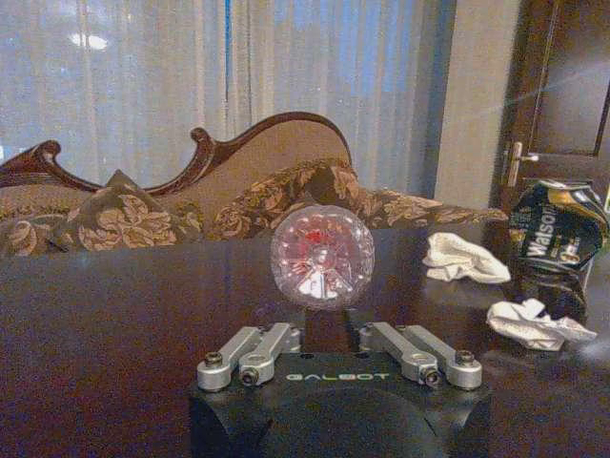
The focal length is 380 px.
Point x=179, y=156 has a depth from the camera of 221.8 centimetres.
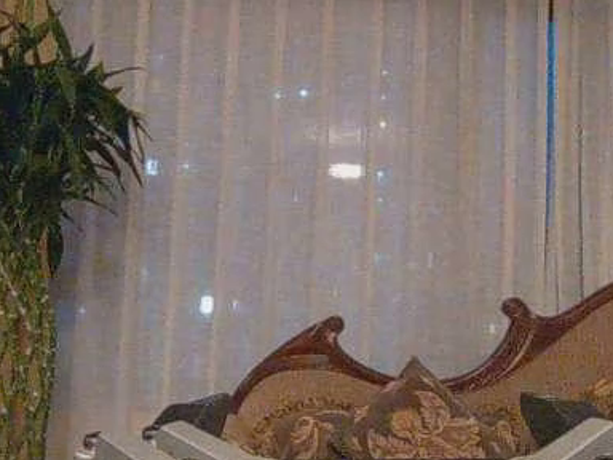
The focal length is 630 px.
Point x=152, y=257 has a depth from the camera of 257.3 centimetres.
